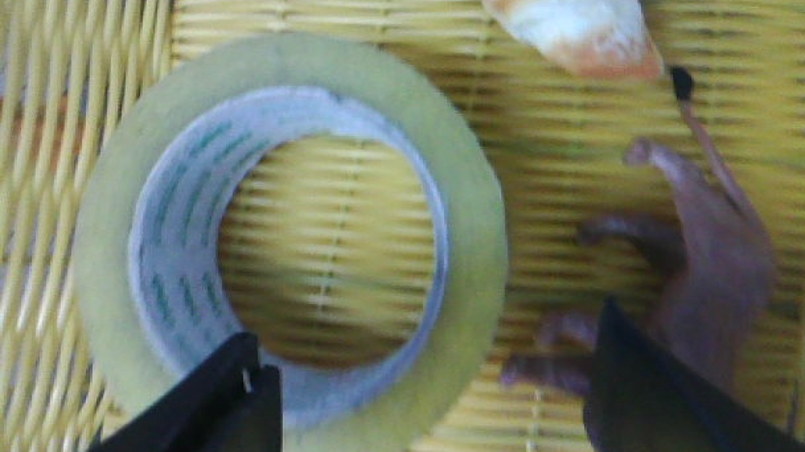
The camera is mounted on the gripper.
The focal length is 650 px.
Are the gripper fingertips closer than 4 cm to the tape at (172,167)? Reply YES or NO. NO
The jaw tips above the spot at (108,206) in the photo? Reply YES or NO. NO
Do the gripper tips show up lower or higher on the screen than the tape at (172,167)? lower
